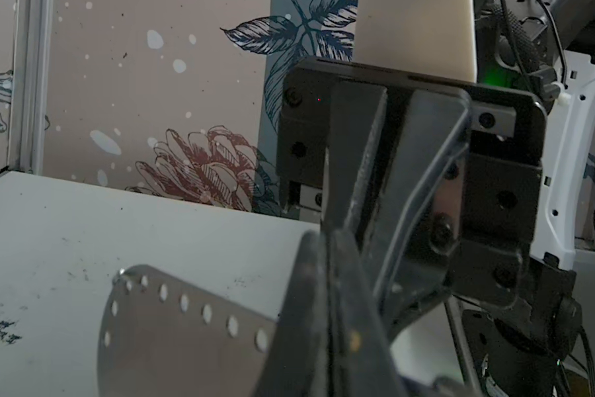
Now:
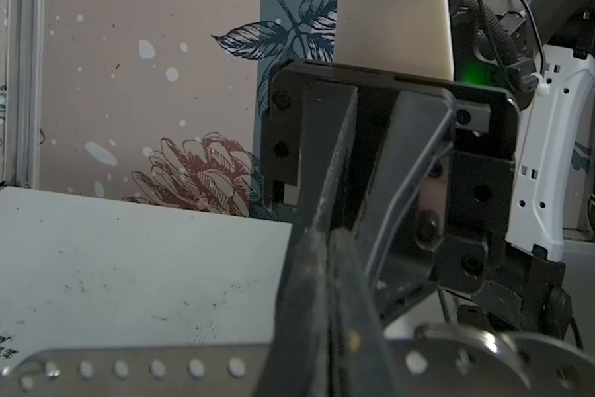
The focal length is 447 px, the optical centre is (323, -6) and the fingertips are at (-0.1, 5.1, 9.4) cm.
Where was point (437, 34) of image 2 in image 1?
[461, 35]
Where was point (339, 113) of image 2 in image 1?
[369, 114]
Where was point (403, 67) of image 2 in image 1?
[425, 67]
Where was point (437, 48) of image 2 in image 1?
[461, 49]
